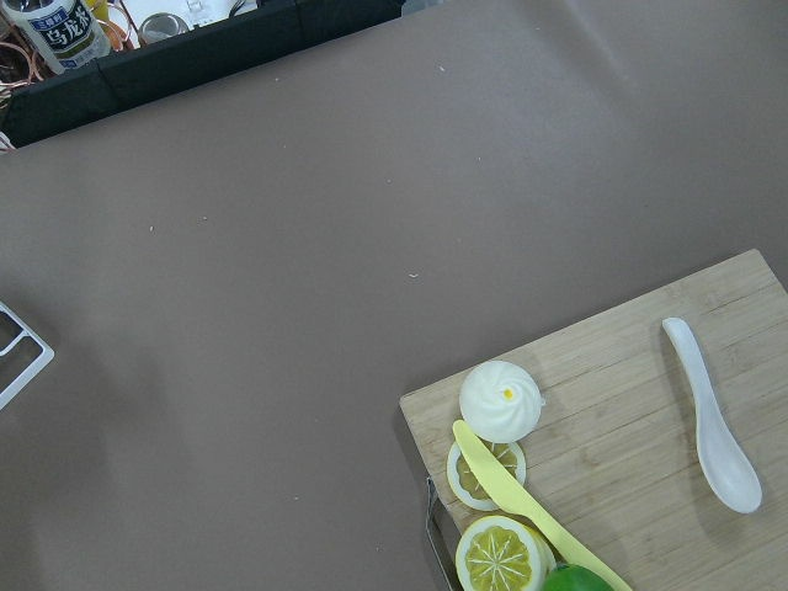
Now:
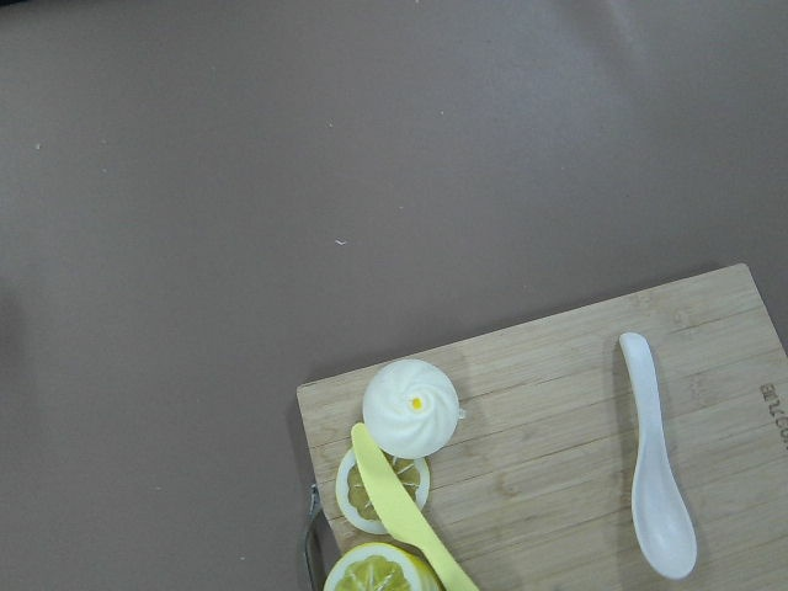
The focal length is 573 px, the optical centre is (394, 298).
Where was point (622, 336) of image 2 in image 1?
[664, 321]
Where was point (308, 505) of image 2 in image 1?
[425, 496]
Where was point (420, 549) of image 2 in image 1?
[528, 518]
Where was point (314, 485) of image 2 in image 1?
[428, 478]
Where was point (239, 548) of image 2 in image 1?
[372, 541]
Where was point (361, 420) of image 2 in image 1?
[459, 417]
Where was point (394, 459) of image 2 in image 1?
[493, 446]
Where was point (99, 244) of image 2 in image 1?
[215, 302]
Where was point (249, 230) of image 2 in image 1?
[337, 275]
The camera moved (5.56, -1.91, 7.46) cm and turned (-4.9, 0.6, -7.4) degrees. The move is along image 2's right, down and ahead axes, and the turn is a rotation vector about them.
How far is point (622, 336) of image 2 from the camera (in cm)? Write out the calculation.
Same point in image 1: (664, 321)
Lens distortion: small
With the camera's turn undone = (664, 321) rotated by (4.9, -0.6, 7.4) degrees = (654, 306)
Shift in x = 654 - 622 = 32 px
Pixels from centre = 654 - 394 = 260 px
Depth = (focal length * move right - pixels from centre * move ahead) / shift = (573 * 5.56 - 260 * 7.46) / 32 = (3185.88 - 1939.6) / 32 = 1246.28 / 32 = 38.9 cm
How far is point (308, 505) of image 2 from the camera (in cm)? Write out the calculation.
Same point in image 1: (425, 496)
Lens distortion: small
With the camera's turn undone = (425, 496) rotated by (4.9, -0.6, 7.4) degrees = (396, 445)
Shift in x = 396 - 308 = 88 px
Pixels from centre = 396 - 394 = 2 px
Depth = (focal length * move right - pixels from centre * move ahead) / shift = (573 * 5.56 - 2 * 7.46) / 88 = (3185.88 - 14.92) / 88 = 3170.96 / 88 = 36.0 cm
